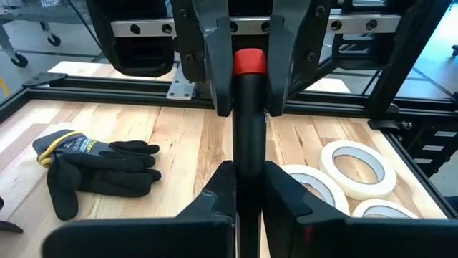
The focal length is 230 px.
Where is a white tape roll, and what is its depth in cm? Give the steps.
Location: (361, 190)
Edges: (330, 143), (385, 196)
Size in pixels = √((385 - 330)² + (196 - 143)²) = 76 px
True size ≈ 11.2 cm
Distance from the camera = focal length · true size / size in pixels = 230 · 11.2 / 76 = 33.9 cm
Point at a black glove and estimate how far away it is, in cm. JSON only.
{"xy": [102, 168], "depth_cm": 31.5}
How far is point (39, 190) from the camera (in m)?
0.312
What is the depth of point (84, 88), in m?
0.508
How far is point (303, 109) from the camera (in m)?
0.490
